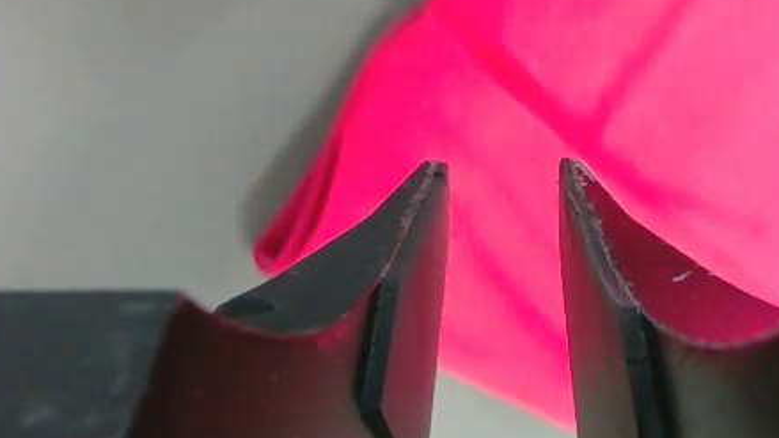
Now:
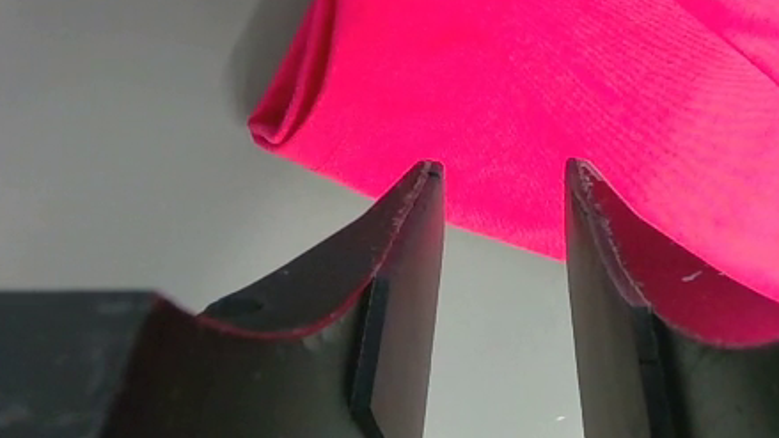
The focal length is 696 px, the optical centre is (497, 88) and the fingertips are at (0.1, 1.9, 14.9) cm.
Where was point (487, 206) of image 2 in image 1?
[462, 346]
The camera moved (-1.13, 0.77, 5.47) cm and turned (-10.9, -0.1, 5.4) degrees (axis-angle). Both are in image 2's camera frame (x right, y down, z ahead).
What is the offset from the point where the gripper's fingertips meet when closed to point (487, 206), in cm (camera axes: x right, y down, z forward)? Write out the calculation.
Same point in image 1: (462, 346)
Lens distortion: small
Without the rotation = (462, 346) rotated by (10.9, 0.1, -5.4) degrees = (482, 206)
Parallax in x = 482 - 487 = -5 px, too small to triangulate
Depth ~ 23.7 cm
Right of the camera = (x - centre x) * depth / focal length = (487 - 497) * 23.7 / 696 = -0.3 cm
Down from the camera = (y - centre y) * depth / focal length = (206 - 88) * 23.7 / 696 = 4.0 cm
From the fingertips = (right, down, depth) - fingertips = (-0.3, 4.0, 23.7) - (0.1, 1.9, 14.9) = (-0.4, 2.1, 8.8) cm
Between the fingers? no
